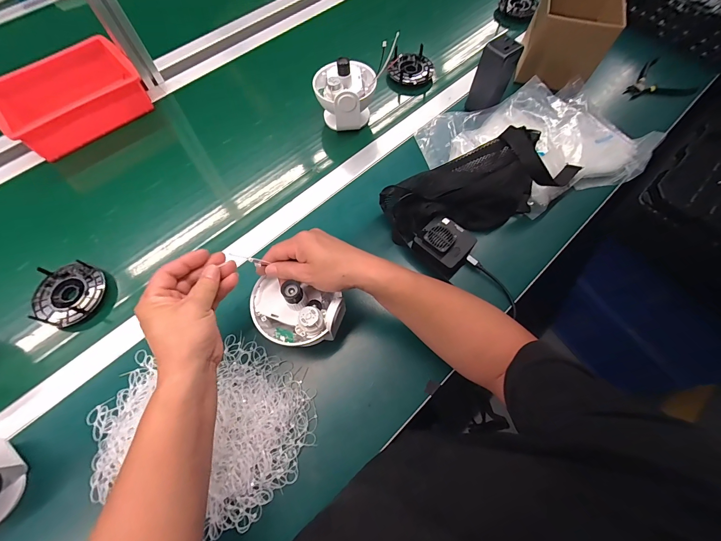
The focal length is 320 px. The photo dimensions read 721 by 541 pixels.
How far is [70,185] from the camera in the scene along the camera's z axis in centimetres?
66.0

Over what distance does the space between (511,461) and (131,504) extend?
0.326 meters

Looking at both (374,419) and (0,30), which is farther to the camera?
(0,30)

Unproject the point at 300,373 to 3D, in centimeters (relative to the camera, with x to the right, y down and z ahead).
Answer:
(-8.4, 14.5, 45.0)

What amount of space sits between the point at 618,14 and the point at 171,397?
34.02 inches

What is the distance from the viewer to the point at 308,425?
42.3cm

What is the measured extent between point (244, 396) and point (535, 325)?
3.609 ft

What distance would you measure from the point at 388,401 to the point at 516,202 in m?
0.380

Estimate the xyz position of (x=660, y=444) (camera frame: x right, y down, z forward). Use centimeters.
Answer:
(19.8, 11.5, 21.1)

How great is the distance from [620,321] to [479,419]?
0.603 meters

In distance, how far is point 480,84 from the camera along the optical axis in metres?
0.573

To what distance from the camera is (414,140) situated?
61.2cm

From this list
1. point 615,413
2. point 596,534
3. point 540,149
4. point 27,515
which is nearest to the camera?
point 596,534

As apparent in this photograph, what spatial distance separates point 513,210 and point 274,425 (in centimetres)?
49.2

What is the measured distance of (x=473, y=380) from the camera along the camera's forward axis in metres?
0.401

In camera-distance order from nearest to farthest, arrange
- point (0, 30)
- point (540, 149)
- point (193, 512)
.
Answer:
1. point (193, 512)
2. point (540, 149)
3. point (0, 30)

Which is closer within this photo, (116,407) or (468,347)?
(468,347)

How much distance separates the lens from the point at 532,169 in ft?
1.592

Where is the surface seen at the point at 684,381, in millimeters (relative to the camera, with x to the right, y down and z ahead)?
(846, 291, 834)

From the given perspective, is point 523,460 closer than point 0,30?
Yes

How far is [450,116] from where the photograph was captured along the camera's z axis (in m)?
0.613

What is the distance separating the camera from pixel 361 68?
1.967ft

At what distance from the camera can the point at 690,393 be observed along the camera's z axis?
85.7cm
